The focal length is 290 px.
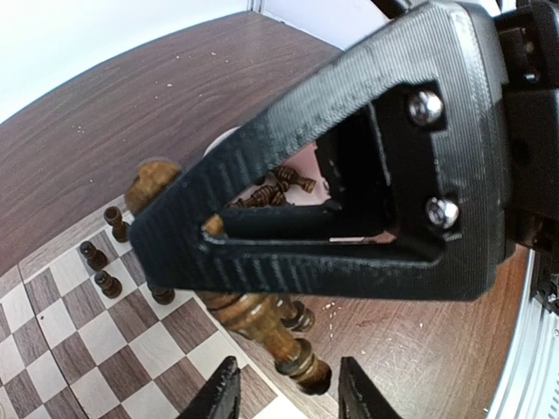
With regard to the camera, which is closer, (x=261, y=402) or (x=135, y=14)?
(x=261, y=402)

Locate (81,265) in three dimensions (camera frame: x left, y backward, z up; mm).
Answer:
(162, -191, -37)

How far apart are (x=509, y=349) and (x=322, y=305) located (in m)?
0.22

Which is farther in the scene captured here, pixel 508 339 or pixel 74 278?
pixel 508 339

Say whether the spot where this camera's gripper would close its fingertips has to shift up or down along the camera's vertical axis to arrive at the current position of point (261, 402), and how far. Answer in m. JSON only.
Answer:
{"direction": "down", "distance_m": 0.069}

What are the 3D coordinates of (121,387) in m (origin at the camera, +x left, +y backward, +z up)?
(0.111, -0.154, -0.113)

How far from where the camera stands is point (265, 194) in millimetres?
264

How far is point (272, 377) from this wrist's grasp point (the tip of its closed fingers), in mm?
102

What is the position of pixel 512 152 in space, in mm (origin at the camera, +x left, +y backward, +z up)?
(-48, -49, 14)

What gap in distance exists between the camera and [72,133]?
11.41 inches

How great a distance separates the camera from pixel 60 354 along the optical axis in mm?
152

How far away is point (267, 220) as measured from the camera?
95mm

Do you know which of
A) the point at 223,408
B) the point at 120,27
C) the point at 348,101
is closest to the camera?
the point at 348,101

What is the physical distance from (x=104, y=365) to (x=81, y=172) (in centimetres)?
20.9

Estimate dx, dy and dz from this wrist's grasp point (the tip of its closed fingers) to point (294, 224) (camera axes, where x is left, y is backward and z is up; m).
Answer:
(-0.001, -0.004, 0.051)

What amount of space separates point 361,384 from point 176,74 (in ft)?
1.45

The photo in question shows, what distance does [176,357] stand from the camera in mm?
174

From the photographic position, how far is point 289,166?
0.29 m

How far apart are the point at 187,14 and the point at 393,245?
631 mm

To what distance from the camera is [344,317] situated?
23.4 cm

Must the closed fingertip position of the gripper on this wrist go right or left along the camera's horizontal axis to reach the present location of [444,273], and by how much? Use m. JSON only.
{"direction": "right", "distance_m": 0.032}

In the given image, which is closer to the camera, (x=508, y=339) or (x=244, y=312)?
(x=244, y=312)

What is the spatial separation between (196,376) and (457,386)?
227 mm

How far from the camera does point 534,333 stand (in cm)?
24.8

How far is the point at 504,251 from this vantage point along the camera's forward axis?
2.40 inches

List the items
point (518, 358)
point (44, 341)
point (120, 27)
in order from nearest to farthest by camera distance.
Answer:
point (44, 341)
point (518, 358)
point (120, 27)

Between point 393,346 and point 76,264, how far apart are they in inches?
10.67
